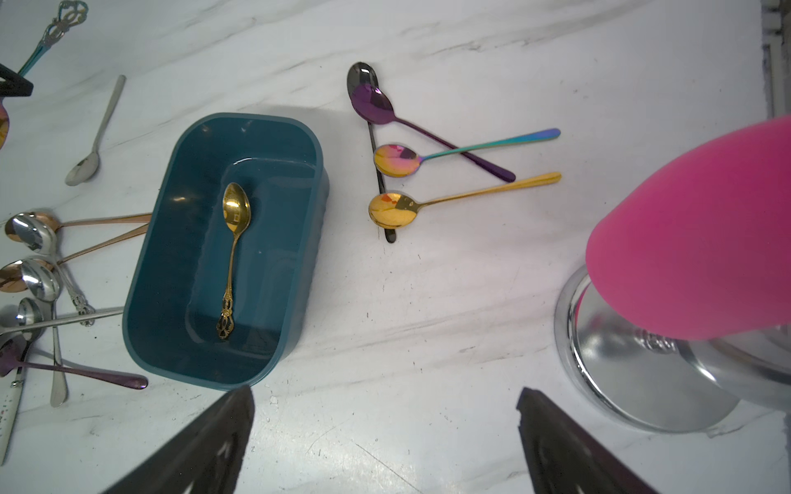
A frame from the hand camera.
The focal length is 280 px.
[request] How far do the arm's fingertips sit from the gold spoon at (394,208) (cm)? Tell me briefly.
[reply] The gold spoon at (394,208) is 21.5cm away.
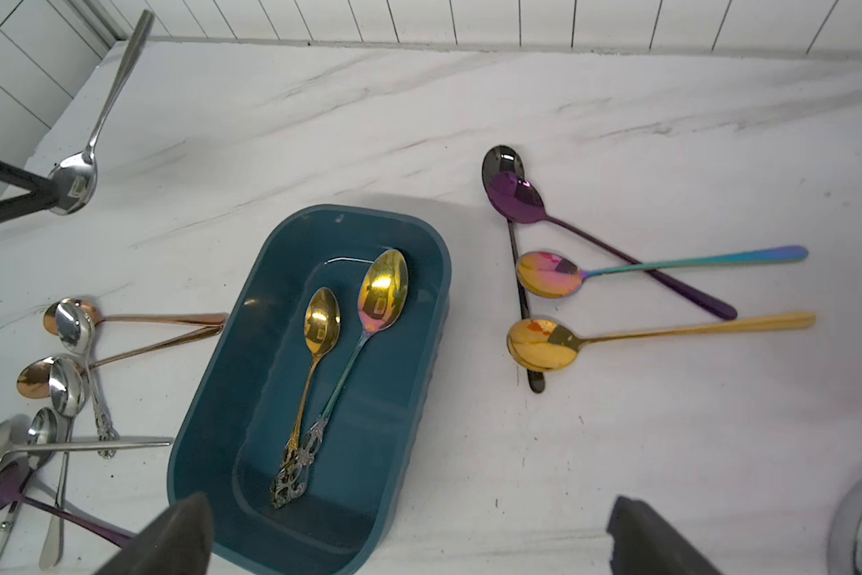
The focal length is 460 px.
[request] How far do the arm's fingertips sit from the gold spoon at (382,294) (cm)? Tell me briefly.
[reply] The gold spoon at (382,294) is 28.2cm away.
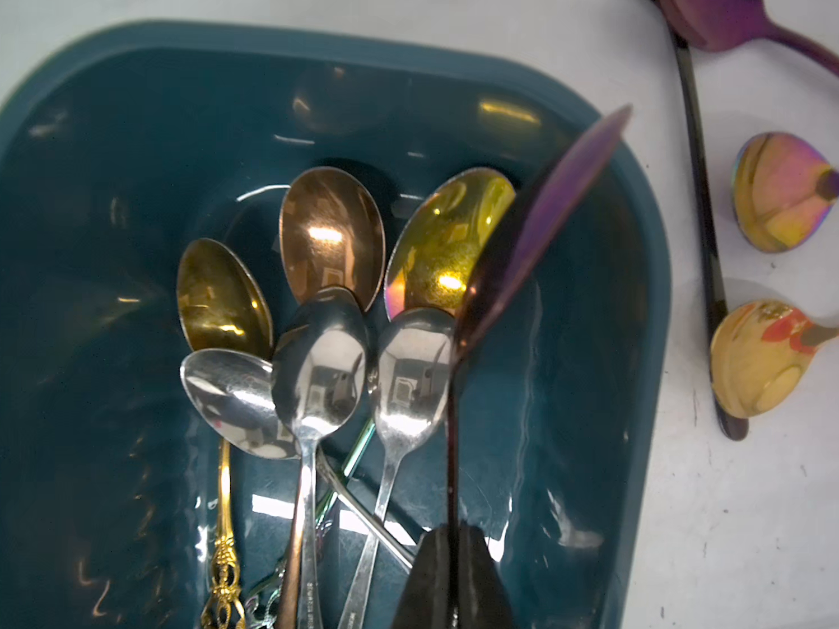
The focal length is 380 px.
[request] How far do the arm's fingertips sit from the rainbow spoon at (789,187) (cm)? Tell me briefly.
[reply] The rainbow spoon at (789,187) is 15.0cm away.
